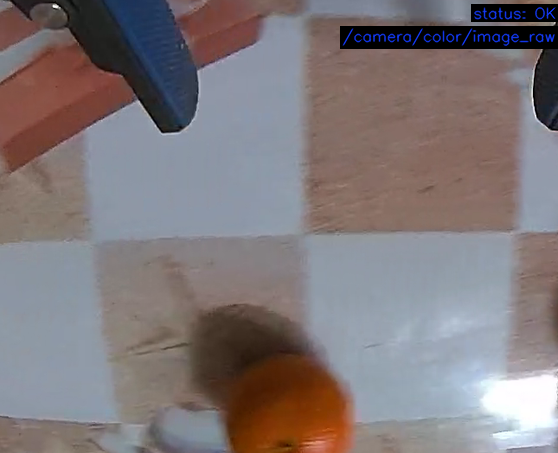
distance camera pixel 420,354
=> 161 millimeters.
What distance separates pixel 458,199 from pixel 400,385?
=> 63 millimeters.
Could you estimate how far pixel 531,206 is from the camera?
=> 152 millimeters.
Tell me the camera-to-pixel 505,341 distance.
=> 160 millimeters.
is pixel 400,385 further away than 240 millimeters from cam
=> Nope.
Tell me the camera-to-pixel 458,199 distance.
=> 153 millimeters.
